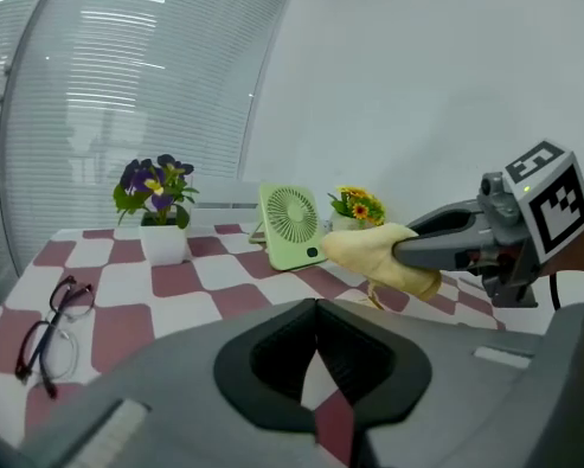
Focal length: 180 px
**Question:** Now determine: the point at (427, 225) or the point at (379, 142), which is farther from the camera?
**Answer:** the point at (379, 142)

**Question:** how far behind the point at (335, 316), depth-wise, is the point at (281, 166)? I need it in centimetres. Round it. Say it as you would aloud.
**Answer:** seventy-four centimetres

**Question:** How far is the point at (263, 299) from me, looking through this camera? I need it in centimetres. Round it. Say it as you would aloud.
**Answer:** twenty-three centimetres

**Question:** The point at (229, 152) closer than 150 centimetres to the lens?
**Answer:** yes

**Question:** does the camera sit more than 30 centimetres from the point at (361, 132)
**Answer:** yes

